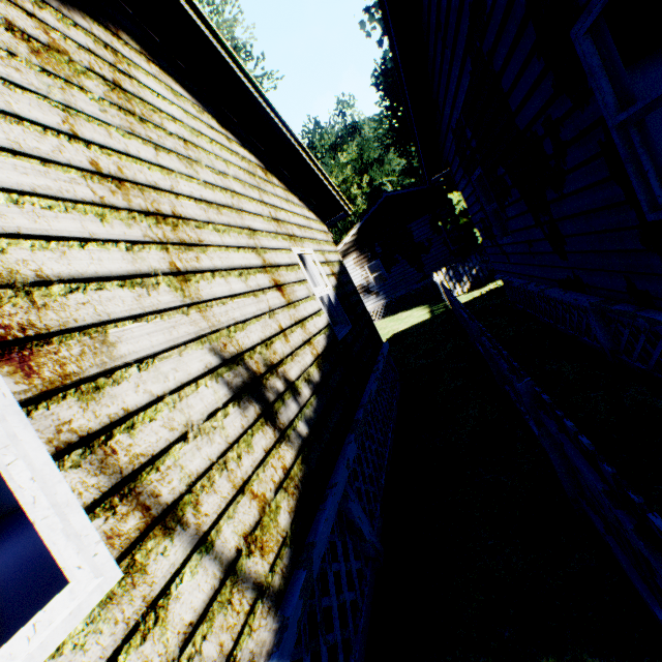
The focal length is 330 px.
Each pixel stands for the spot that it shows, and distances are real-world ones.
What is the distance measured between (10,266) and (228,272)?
5.58 feet

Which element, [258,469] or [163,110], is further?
[163,110]

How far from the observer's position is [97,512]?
1381 millimetres

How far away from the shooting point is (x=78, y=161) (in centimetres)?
208

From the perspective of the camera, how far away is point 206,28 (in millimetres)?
4008

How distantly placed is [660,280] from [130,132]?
466 centimetres

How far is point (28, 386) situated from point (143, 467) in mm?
608

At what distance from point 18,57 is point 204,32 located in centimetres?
271

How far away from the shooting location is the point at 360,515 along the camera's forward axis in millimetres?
3355

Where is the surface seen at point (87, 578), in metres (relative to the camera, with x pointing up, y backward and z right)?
(-0.97, -1.29, -0.95)

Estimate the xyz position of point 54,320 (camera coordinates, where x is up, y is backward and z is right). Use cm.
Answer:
(5, -155, -130)

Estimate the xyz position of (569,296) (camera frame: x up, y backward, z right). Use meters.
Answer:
(0.49, -4.73, 3.40)

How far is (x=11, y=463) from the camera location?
1241mm

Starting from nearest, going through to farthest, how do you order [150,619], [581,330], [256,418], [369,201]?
[150,619], [256,418], [581,330], [369,201]

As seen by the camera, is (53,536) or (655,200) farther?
(655,200)

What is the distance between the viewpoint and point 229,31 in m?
24.9

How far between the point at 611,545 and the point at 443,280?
1437cm

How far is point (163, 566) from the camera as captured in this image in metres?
1.52

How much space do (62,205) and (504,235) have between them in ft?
25.3

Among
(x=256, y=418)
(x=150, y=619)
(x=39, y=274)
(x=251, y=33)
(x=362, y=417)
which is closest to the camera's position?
(x=150, y=619)

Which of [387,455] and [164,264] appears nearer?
[164,264]

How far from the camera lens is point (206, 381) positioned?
226cm

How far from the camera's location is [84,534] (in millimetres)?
1299
